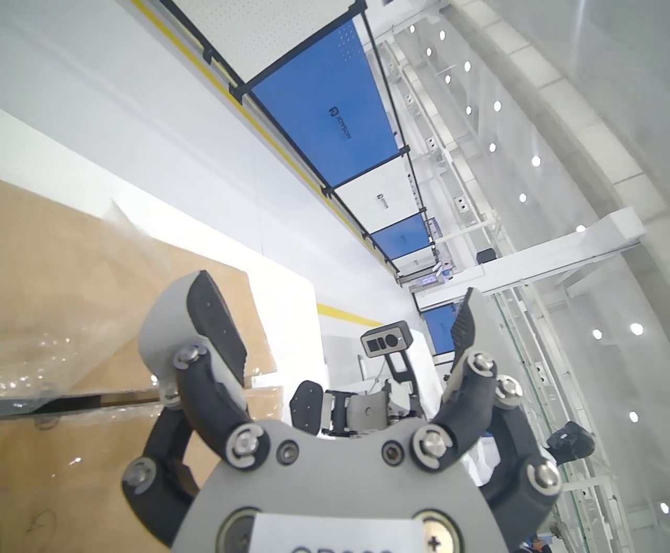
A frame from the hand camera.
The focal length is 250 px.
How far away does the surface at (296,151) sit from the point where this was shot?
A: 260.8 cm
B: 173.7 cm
A

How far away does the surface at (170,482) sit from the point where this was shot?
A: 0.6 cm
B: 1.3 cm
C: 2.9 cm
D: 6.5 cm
D

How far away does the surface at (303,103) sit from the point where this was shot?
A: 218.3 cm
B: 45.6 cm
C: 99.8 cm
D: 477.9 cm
A

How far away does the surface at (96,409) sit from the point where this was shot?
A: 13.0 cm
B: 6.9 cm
A

